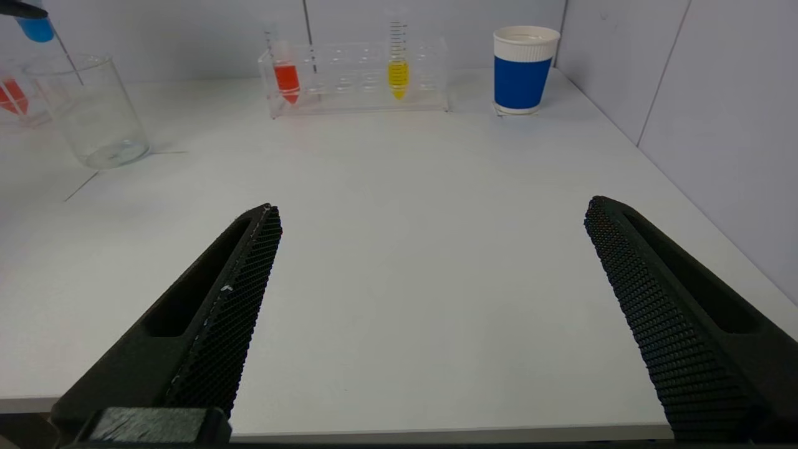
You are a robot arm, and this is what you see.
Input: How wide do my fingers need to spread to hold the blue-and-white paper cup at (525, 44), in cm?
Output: 6.2 cm
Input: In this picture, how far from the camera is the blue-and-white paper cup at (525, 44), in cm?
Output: 45.4 cm
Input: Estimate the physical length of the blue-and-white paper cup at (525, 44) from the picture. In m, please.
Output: 0.107 m
